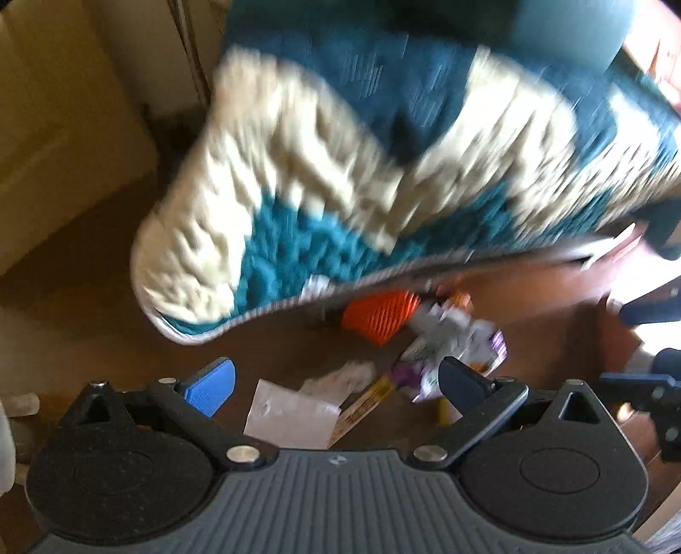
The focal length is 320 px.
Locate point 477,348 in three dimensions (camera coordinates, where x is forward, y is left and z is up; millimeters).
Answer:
(434, -208, -97)

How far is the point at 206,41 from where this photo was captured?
412 mm

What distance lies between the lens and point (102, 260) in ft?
1.71

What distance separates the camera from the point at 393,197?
18.1 cm

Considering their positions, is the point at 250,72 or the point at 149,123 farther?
the point at 149,123

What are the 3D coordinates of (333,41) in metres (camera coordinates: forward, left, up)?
(0.139, 0.002, 0.134)

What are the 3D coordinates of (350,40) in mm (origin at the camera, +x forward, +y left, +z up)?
(140, -7, 135)

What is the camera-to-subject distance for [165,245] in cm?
15.6

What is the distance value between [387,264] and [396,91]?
6.56 inches

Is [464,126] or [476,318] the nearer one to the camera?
[464,126]

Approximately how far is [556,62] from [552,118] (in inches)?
2.68

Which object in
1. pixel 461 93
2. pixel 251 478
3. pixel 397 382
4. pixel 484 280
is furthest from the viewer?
pixel 484 280

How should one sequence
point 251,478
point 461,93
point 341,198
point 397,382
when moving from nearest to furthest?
point 251,478, point 461,93, point 341,198, point 397,382

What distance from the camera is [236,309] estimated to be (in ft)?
0.75

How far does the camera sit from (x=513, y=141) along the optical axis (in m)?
0.14

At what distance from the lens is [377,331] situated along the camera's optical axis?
0.44m

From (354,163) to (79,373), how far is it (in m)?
0.62

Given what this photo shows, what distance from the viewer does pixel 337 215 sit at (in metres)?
0.19

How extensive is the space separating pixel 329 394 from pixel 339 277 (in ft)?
0.74

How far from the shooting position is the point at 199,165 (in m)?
0.13

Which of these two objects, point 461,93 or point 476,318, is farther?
point 476,318

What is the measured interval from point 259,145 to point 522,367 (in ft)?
1.62

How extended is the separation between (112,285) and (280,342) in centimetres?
35.9
